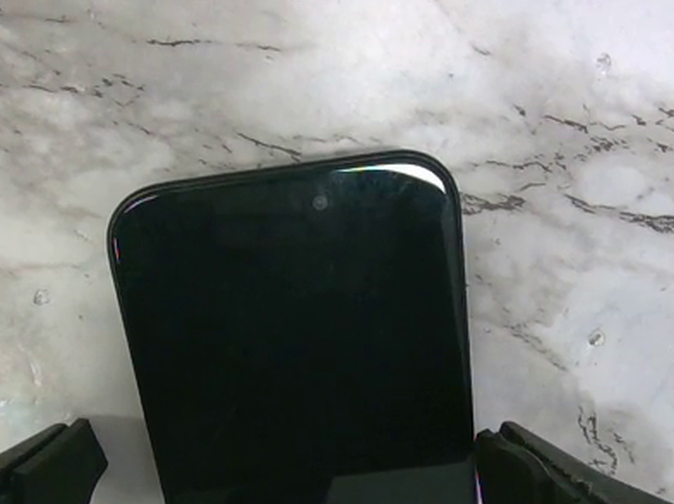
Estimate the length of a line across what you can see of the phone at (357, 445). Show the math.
Real size ~ 7.1 cm
Edge pixels: (158, 475), (472, 428)
Size in pixels = sqrt((472 - 158)**2 + (475 - 428)**2) = 317 px
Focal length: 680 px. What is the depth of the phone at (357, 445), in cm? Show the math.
Distance from the camera = focal length * real size / size in pixels = 680 * 7.1 / 317 = 15.2 cm
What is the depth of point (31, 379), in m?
0.148
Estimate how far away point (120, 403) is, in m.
0.151
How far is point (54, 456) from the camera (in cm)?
12.7
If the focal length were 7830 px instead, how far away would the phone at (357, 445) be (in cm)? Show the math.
Distance from the camera = focal length * real size / size in pixels = 7830 * 7.1 / 317 = 175.4 cm
